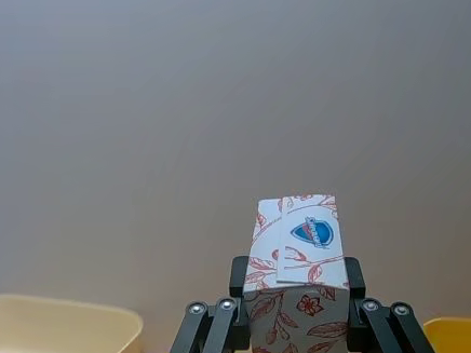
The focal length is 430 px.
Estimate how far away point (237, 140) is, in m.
0.420
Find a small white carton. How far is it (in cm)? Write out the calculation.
Pixel: (295, 284)
Edges: (245, 278), (347, 277)
Apparent size = √((347 - 245)² + (278 - 277)²) = 102 px
Actual size ≈ 3.5 cm
Depth = focal length · actual size / apparent size = 430 · 3.5 / 102 = 14.8 cm
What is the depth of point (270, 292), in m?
0.146
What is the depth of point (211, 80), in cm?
41.6
